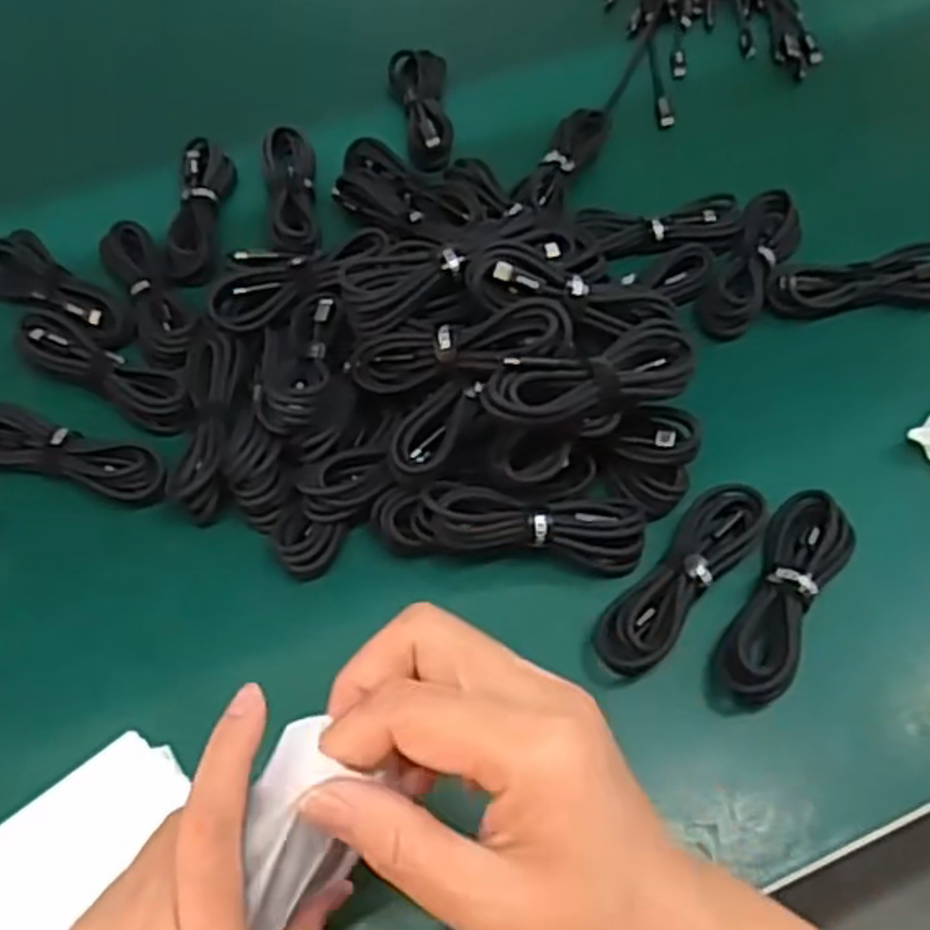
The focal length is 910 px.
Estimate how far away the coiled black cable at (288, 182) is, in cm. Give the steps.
Endpoints: (287, 126), (294, 253)
Actual size ≈ 7.9 cm
Apparent size = √((294 - 287)² + (253 - 126)²) = 127 px
Depth = focal length · actual size / apparent size = 910 · 7.9 / 127 = 56.6 cm
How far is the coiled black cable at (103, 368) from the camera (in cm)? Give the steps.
Endpoints: (17, 329), (191, 417)
Actual size ≈ 10.8 cm
Apparent size = √((191 - 17)² + (417 - 329)²) = 195 px
Depth = focal length · actual size / apparent size = 910 · 10.8 / 195 = 50.4 cm
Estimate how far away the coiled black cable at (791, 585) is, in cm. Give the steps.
Endpoints: (830, 494), (733, 705)
Actual size ≈ 11.0 cm
Apparent size = √((830 - 733)² + (705 - 494)²) = 232 px
Depth = focal length · actual size / apparent size = 910 · 11.0 / 232 = 43.1 cm
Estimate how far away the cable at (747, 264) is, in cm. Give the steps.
Endpoints: (788, 194), (712, 338)
Actual size ≈ 9.7 cm
Apparent size = √((788 - 712)² + (338 - 194)²) = 163 px
Depth = focal length · actual size / apparent size = 910 · 9.7 / 163 = 54.2 cm
